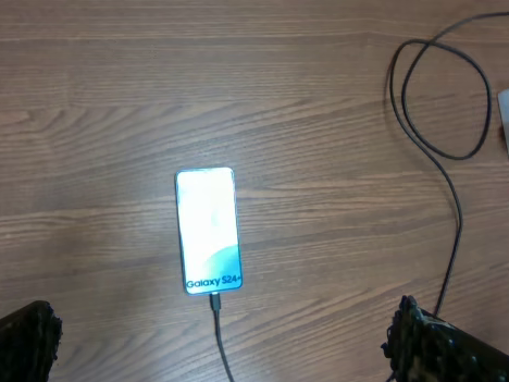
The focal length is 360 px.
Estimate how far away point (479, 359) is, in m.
0.066
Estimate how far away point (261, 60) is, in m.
0.496
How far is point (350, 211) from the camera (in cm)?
51.2
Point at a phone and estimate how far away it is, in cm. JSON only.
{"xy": [205, 185], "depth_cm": 45.6}
